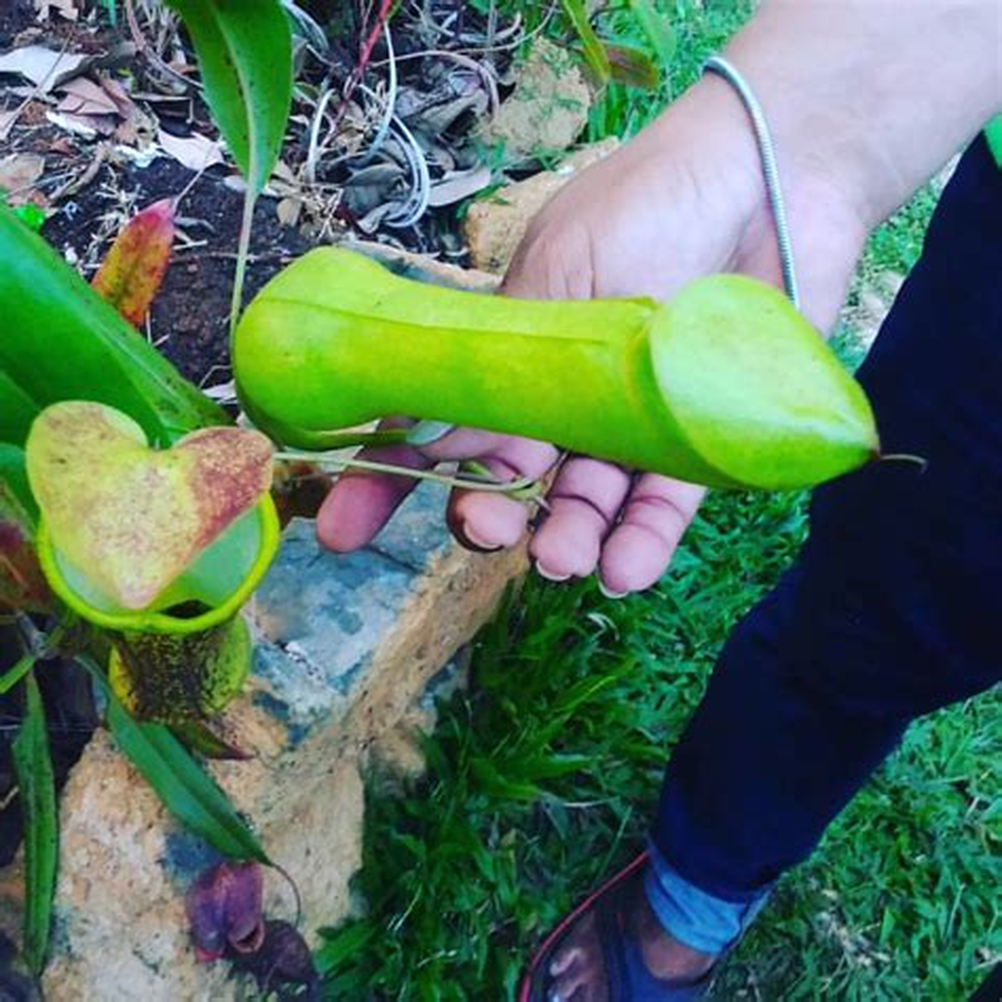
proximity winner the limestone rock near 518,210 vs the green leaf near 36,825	The green leaf
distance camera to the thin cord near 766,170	68.3cm
